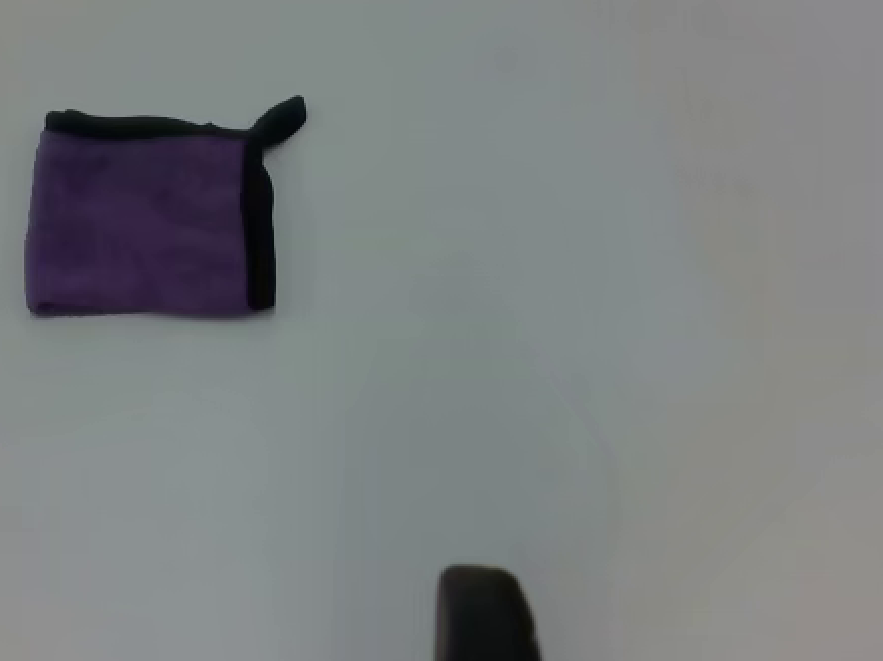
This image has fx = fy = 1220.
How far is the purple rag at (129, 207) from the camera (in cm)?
56.9
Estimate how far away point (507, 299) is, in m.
0.558
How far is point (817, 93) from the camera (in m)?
0.623
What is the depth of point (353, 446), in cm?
51.9
